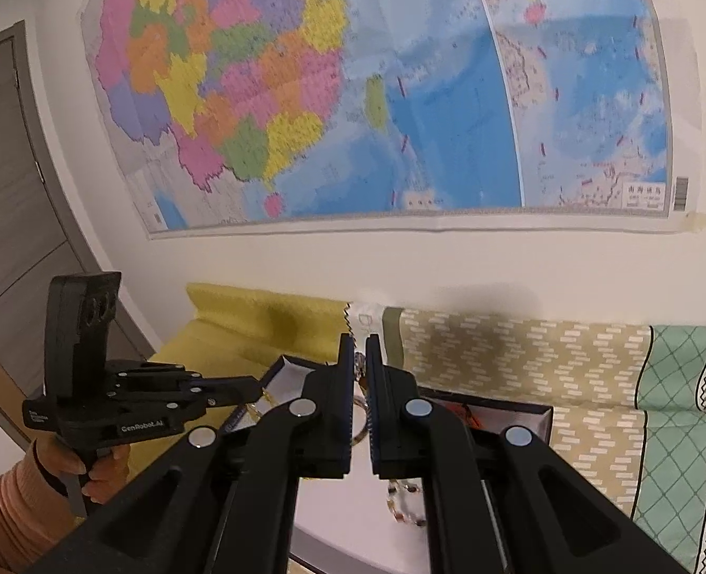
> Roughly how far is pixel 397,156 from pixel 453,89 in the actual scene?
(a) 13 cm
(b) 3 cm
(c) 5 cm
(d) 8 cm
(d)
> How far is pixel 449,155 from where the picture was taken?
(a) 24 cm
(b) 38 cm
(a)
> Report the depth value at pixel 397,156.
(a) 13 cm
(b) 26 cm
(b)
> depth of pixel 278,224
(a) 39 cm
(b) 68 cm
(a)
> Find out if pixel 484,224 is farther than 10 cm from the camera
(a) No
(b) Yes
(b)
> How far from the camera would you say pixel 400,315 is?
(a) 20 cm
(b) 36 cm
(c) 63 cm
(b)
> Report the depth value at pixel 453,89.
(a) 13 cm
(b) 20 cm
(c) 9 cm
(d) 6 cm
(b)
